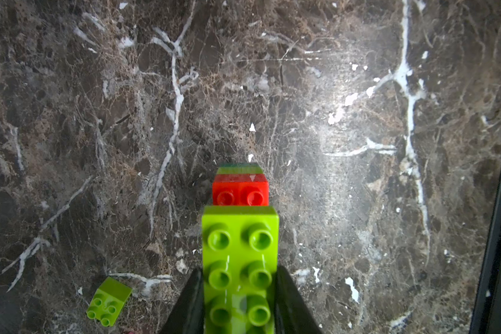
To grasp the small lime brick at (108, 301), the gripper must open about 32 millimetres.
Depth-wise, of the small lime brick at (108, 301) and the red brick at (240, 194), the nearer is the red brick.
